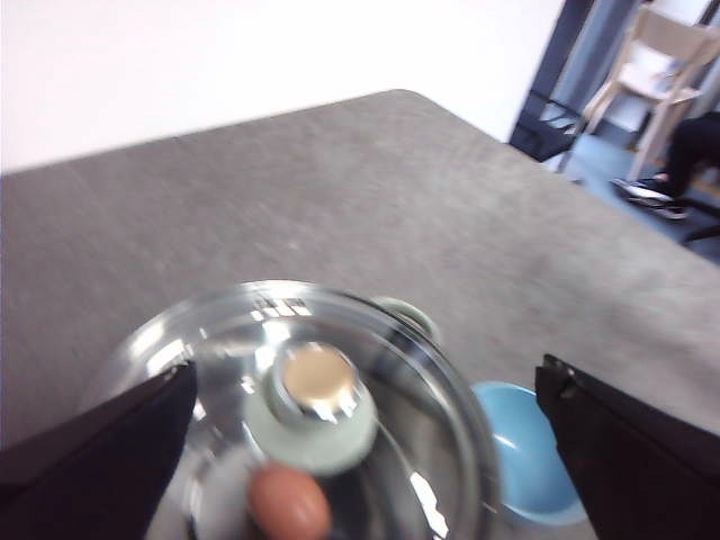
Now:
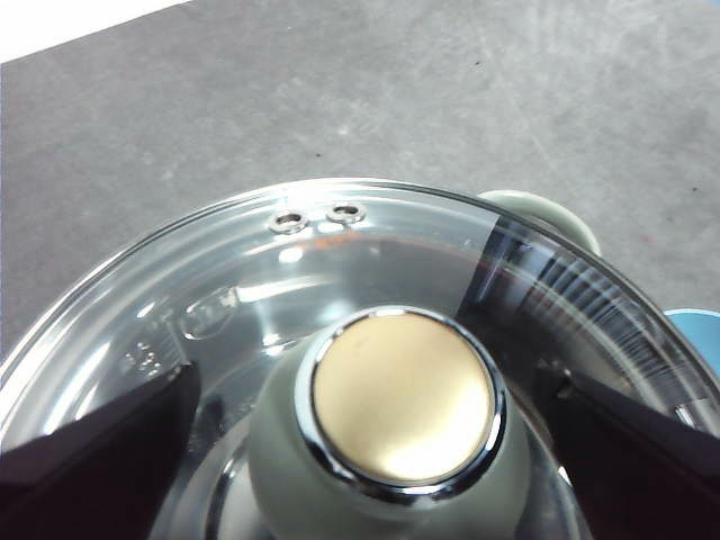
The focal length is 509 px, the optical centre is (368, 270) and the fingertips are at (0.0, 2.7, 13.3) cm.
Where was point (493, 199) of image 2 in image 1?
[378, 301]
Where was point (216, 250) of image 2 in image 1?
[219, 318]
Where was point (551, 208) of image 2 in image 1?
[413, 310]
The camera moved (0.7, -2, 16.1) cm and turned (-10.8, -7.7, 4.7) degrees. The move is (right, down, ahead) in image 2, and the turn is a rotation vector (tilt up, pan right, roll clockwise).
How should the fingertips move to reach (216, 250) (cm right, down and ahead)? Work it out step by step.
Match in image 1: (219, 318)
Lens distortion: small
With the camera's turn undone = (219, 318) rotated by (10.8, 7.7, -4.7) degrees = (292, 231)
Parallax in x = 292 - 216 = 76 px
Pixels from centre = 292 - 368 = -76 px
Depth = (focal length · move right - pixels from centre · move ahead) / parallax = (509 · 0.7 - (-76) · 16.1) / 76 = (356.3 - (-1223.6)) / 76 = 1579.9 / 76 = 20.8 cm
Right of the camera = (x - centre x) · depth / focal length = (216 - 368) · 20.8 / 509 = -6.2 cm
Down from the camera = (y - centre y) · depth / focal length = (250 - 270) · 20.8 / 509 = -0.8 cm
Offset = (right, down, depth) - fingertips = (-6.2, -0.8, 20.8) - (0.0, 2.7, 13.3) = (-6.2, -3.5, 7.5) cm
Would closing now pinch that exact spot? no
